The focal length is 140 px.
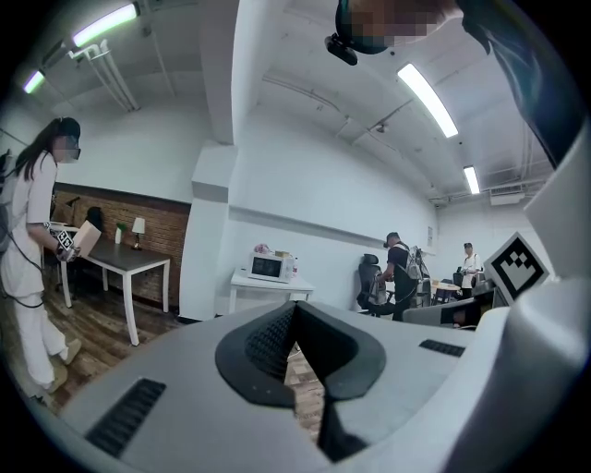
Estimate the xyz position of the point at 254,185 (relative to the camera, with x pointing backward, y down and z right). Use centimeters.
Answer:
(-162.1, -61.1, -49.3)

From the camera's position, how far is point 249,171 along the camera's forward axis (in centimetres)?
160.7

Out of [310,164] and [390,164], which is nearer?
[310,164]

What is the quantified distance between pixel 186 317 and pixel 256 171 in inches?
78.11

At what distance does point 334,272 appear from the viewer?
6.933ft

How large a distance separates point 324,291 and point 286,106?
9.672 feet

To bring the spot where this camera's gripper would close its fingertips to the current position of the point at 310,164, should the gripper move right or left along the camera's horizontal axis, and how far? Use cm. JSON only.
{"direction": "right", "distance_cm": 22.6}

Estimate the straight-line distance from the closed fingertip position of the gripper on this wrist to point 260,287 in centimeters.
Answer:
118.1

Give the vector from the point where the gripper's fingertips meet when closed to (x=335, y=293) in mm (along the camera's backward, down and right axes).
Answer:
(-2006, 897, 659)

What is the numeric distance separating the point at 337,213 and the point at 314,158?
2.952ft

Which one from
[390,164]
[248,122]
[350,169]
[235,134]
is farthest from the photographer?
[390,164]

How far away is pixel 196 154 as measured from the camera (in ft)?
4.651

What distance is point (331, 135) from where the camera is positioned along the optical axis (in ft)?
6.746

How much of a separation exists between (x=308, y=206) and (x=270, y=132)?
1.209 metres

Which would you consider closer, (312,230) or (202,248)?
(202,248)

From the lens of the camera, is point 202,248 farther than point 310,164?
No

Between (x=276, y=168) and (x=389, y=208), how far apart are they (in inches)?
88.55

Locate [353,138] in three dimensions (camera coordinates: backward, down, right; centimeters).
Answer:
(-210.5, -174.6, 105.5)

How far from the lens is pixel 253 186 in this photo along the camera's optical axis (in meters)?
1.616

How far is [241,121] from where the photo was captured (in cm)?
133.7

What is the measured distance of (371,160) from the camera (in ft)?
7.682

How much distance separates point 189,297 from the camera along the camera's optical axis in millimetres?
1299

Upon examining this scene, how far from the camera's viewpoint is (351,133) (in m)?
2.009

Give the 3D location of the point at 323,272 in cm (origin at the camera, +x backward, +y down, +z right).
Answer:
(-204.6, 57.9, 44.1)

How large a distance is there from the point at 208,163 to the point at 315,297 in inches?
88.22

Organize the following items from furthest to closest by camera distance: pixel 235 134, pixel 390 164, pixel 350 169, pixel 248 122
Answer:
pixel 390 164 → pixel 350 169 → pixel 248 122 → pixel 235 134

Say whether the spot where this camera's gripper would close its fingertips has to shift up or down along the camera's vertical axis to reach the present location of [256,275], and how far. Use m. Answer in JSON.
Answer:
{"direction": "down", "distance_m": 0.344}
